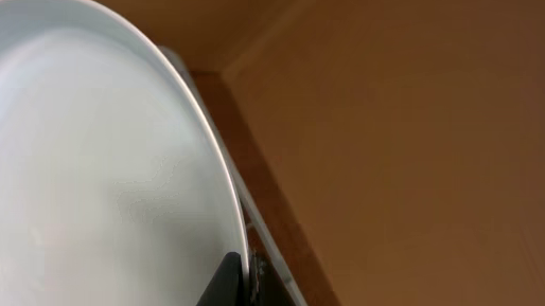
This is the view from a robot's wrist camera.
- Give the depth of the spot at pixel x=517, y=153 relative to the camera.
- ~460 millimeters
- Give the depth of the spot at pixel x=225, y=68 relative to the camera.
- ~665 millimeters
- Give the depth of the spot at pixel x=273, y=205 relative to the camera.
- ~620 millimeters
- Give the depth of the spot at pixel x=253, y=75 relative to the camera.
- ~645 millimeters
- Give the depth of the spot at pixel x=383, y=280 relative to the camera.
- ~587 millimeters
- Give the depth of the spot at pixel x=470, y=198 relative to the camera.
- ~498 millimeters
